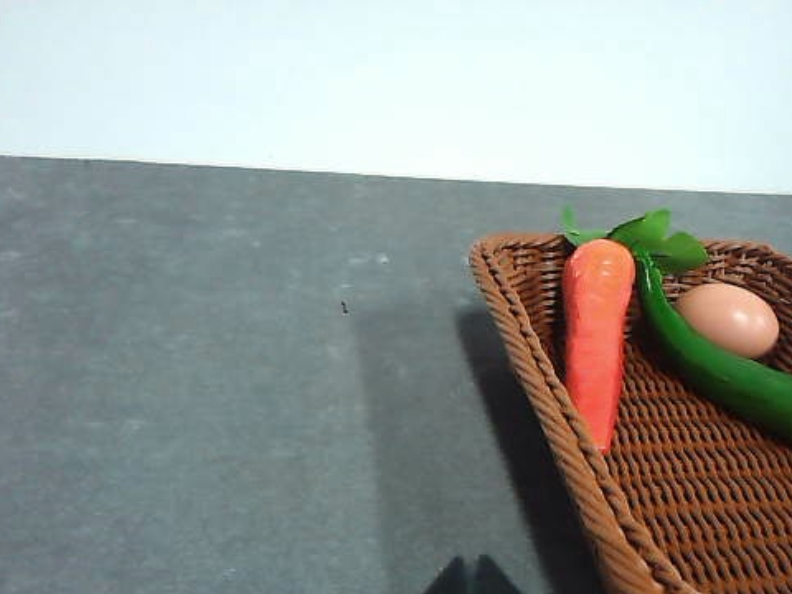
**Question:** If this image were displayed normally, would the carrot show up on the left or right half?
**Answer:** right

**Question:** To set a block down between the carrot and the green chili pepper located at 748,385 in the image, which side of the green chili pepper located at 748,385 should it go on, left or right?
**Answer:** left

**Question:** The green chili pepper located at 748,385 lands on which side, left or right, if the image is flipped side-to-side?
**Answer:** left

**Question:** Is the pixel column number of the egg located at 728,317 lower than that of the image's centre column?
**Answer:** no

